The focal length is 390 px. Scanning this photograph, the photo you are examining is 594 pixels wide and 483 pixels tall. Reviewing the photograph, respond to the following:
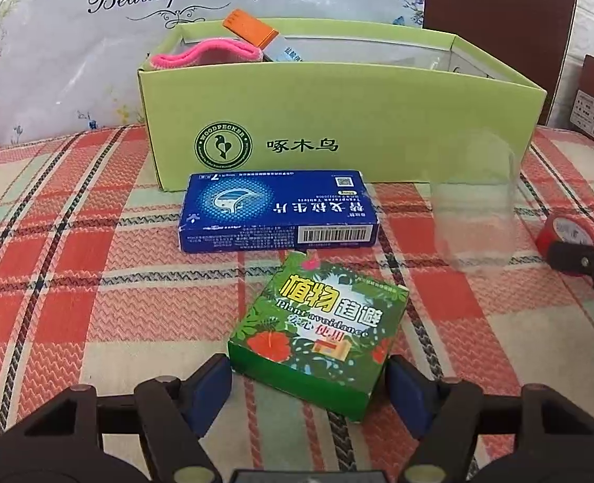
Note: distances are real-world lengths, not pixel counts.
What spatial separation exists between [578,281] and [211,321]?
0.752 ft

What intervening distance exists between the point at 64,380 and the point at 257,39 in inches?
9.37

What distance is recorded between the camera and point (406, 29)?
334mm

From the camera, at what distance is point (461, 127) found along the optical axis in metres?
0.242

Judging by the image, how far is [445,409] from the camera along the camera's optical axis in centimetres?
8.1

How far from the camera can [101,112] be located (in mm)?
355

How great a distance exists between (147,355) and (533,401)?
0.151 metres

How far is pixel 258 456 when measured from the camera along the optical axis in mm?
129

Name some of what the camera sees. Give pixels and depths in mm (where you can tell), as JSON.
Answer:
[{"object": "clear plastic cup", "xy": [473, 206]}, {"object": "blue medicine box", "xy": [278, 212], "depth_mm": 211}, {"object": "green plant-print box", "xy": [320, 333], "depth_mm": 146}, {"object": "open lime-green carton", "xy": [341, 122], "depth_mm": 234}]

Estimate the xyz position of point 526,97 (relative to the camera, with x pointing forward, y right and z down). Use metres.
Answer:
(0.227, 0.159, -0.104)

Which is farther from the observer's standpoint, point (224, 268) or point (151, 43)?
point (151, 43)

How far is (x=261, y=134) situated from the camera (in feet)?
0.770

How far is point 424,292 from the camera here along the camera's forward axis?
0.645 feet

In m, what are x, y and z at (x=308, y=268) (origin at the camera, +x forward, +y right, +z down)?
(0.171, 0.005, 0.012)

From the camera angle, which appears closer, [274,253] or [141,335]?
[141,335]

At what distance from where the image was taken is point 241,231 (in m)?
0.205

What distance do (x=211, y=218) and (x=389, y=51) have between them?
263 millimetres

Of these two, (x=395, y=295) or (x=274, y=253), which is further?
(x=274, y=253)
